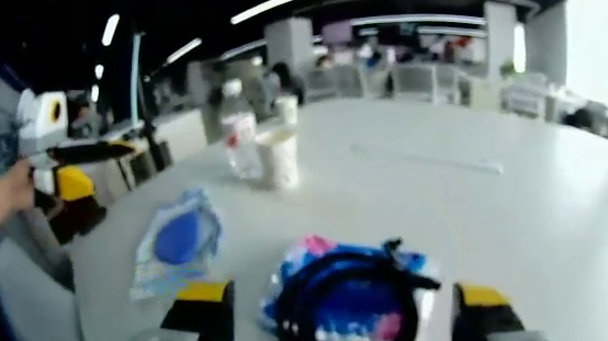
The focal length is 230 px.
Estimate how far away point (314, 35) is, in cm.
477.9
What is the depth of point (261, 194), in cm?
35.2
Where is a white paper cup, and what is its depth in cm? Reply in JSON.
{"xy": [277, 145], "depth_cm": 31.2}
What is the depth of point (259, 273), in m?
0.214
